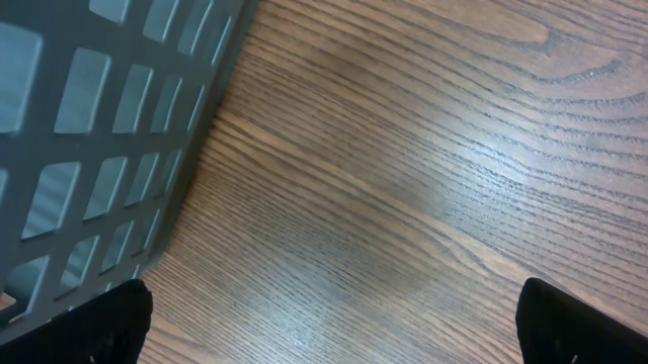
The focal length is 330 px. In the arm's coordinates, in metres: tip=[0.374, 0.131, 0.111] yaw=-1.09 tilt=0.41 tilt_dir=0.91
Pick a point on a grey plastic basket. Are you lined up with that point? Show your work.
Grey plastic basket: pixel (115, 65)
Where the gripper would land: (356, 221)
Error right in the image ≈ -0.073 m
Error up in the image ≈ 0.071 m
Image right, in the arm's axes = (cos(yaw), sin(yaw)) = (cos(-1.09), sin(-1.09)) = (0.462, -0.887)
Image up, in the arm's axes = (-sin(yaw), cos(yaw)) = (0.887, 0.462)
Move = error right · image right + error up · image up = -0.073 · (0.462, -0.887) + 0.071 · (0.887, 0.462) = (0.029, 0.098) m
New position = tip + move = (0.374, 0.131) + (0.029, 0.098) = (0.403, 0.229) m
Distance to move = √(0.029² + 0.098²) = 0.102 m
Lined up (within 0.02 m)? 0.102 ≥ 0.02, so no
